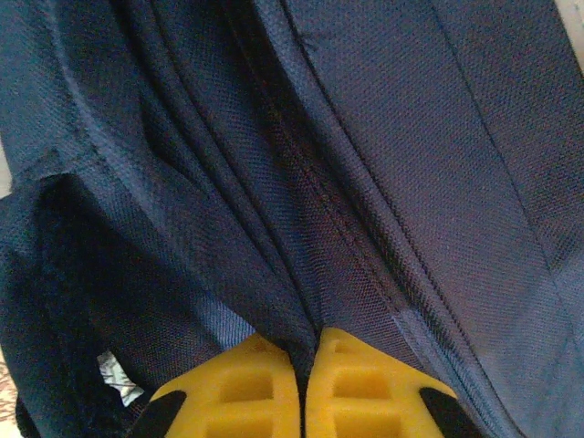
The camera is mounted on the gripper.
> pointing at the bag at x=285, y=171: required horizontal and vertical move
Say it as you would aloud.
left zero centimetres / up four centimetres
